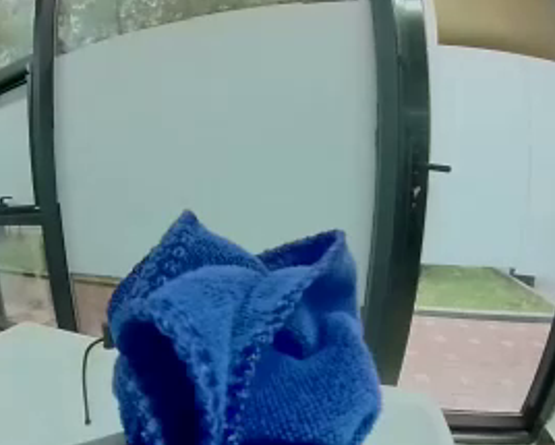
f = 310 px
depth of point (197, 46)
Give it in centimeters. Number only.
109.9

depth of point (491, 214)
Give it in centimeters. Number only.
102.8

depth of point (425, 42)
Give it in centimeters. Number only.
98.5

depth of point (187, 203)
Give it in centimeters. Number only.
118.2

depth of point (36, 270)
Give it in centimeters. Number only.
135.5

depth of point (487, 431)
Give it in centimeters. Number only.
107.0

